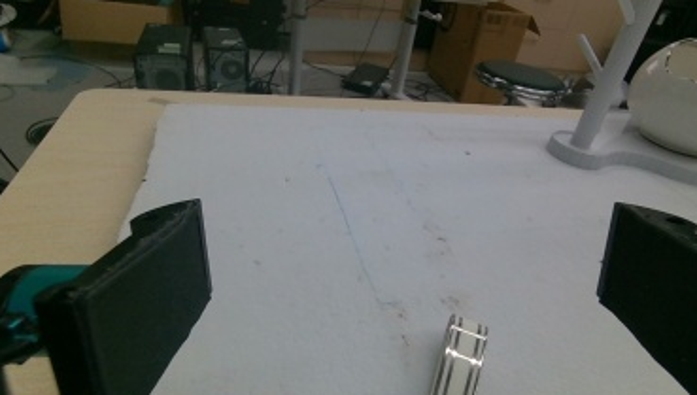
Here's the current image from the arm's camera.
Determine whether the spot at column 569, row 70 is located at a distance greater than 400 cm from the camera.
no
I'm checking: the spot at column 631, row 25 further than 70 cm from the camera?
no
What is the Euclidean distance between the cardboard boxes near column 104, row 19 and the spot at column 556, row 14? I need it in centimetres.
290 cm
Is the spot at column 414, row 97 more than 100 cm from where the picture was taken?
yes
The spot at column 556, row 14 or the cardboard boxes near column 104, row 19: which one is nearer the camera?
the cardboard boxes near column 104, row 19
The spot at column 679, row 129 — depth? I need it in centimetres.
41 cm
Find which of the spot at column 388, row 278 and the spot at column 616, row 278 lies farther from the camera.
the spot at column 388, row 278
